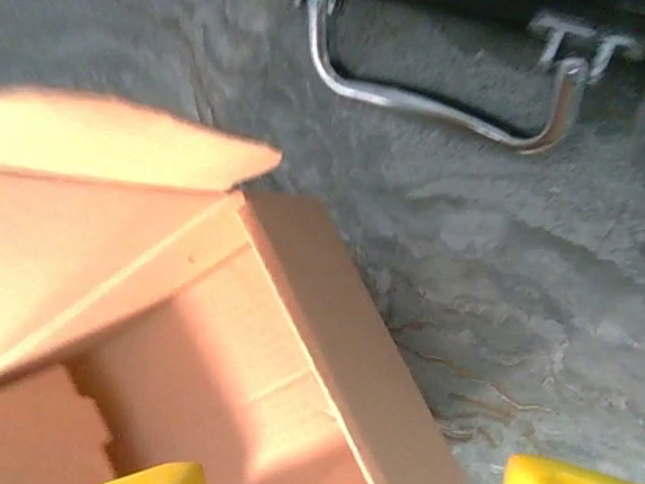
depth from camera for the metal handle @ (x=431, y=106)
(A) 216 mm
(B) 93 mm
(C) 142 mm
A
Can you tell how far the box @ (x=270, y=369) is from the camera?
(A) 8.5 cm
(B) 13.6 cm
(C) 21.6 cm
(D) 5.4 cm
C
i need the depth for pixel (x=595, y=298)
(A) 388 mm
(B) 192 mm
B
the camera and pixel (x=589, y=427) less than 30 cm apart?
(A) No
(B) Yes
B
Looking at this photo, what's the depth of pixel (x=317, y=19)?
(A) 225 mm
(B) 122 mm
A
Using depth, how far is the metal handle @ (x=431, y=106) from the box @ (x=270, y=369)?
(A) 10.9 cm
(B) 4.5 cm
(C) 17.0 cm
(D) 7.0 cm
A
